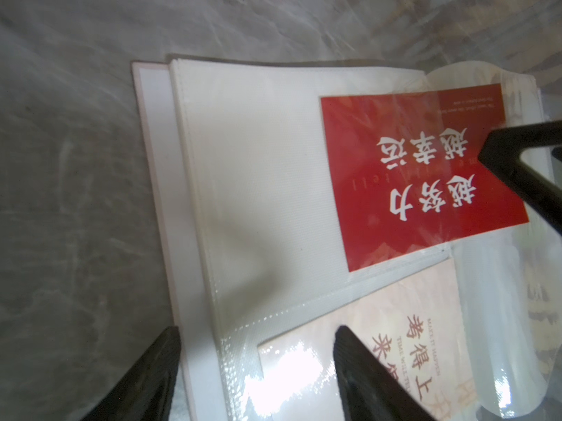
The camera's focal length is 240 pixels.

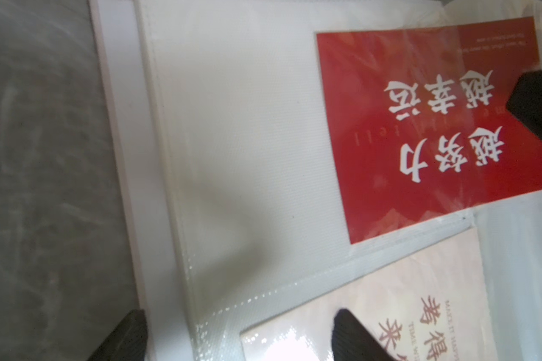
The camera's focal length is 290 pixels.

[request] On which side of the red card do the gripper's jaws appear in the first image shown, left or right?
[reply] left
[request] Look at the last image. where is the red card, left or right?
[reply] right
